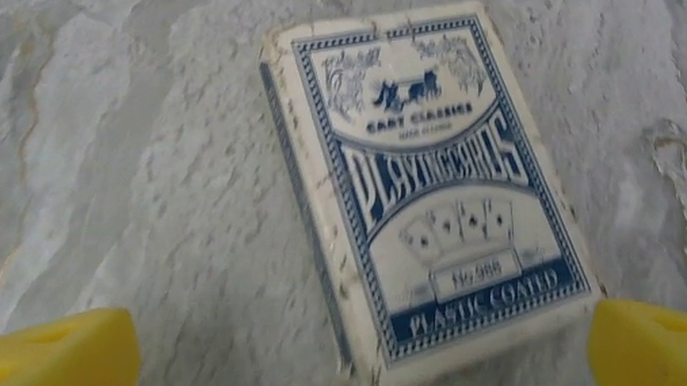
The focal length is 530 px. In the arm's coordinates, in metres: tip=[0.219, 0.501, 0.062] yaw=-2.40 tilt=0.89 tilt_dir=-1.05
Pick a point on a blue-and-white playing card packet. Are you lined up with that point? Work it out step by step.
Blue-and-white playing card packet: pixel (450, 247)
Going straight down, the gripper lands at: (328, 337)
Gap right in the image: about 0.027 m
Gap up in the image: about 0.020 m
Image right, in the arm's axes = (cos(yaw), sin(yaw)) = (cos(-2.40), sin(-2.40)) = (-0.737, -0.675)
Image up, in the arm's axes = (-sin(yaw), cos(yaw)) = (0.675, -0.737)
Move = gap right * image right + gap up * image up = 0.027 * (-0.737, -0.675) + 0.020 * (0.675, -0.737) = (-0.006, -0.033) m
Target = tip + move = (0.219, 0.501) + (-0.006, -0.033) = (0.213, 0.468) m
Distance to move = sqrt((-0.006)^2 + (-0.033)^2) = 0.034 m
Lined up (within 0.02 m)? 0.034 >= 0.02, so no
